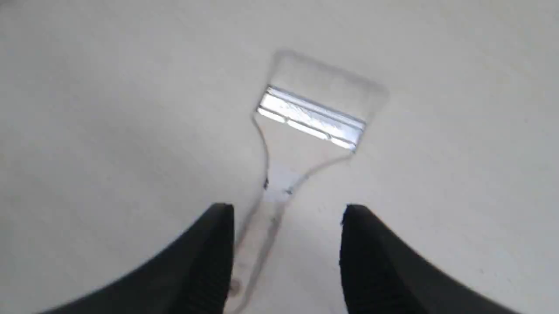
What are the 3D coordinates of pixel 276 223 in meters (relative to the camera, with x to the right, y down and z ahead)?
(-0.003, 0.065, 0.334)

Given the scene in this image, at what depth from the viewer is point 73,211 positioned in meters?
0.343

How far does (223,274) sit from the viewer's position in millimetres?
106

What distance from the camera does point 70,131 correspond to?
355 millimetres

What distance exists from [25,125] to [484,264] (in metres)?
0.417

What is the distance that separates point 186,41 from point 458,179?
0.271m

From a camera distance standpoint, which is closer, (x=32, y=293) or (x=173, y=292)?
(x=173, y=292)

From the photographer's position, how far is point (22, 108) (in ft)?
1.183

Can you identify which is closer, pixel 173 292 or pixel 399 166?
pixel 173 292

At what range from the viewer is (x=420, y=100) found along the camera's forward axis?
0.344 meters

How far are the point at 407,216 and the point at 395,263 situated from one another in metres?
0.263

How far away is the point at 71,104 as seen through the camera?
0.359 m

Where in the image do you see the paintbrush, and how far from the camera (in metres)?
(312, 117), 0.346 metres

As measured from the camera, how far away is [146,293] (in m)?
0.068

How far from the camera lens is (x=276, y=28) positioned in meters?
0.361

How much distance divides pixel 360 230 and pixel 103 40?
34.9cm

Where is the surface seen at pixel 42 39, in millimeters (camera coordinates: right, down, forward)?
(-224, -102, 371)
